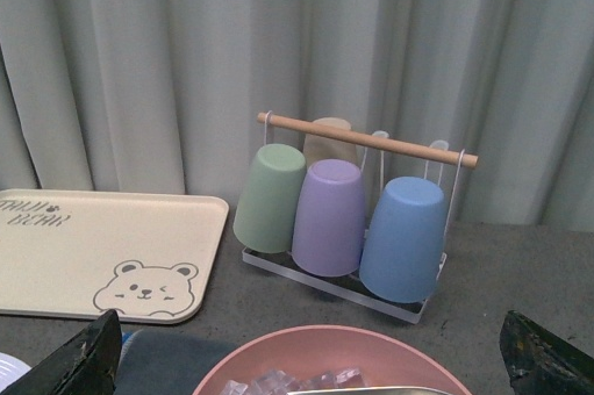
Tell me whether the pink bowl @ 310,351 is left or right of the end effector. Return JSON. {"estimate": "right"}
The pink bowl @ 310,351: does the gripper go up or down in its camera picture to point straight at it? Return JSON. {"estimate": "down"}
